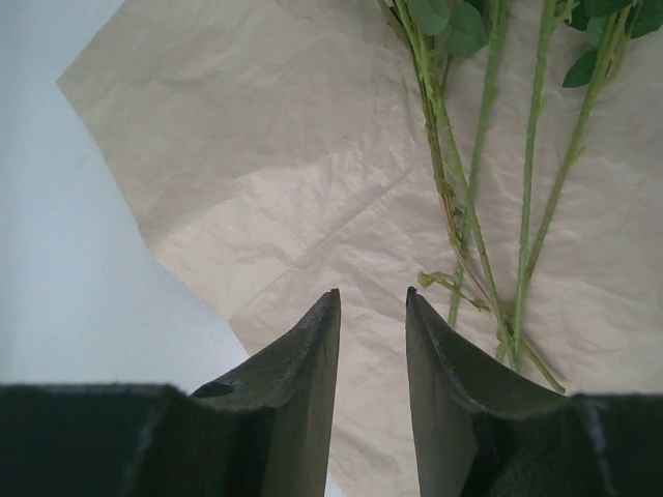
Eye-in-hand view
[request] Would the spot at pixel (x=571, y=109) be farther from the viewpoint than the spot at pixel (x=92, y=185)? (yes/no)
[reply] No.
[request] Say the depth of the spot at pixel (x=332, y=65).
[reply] Approx. 32.2 centimetres.
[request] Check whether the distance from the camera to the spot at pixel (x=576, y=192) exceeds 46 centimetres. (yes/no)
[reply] No.
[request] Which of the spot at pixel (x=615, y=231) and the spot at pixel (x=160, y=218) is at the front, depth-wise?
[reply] The spot at pixel (x=615, y=231).
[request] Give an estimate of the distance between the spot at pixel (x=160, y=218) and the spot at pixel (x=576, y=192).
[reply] Approx. 30.8 centimetres.
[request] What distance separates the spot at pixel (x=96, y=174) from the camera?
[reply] Approx. 40.3 centimetres.
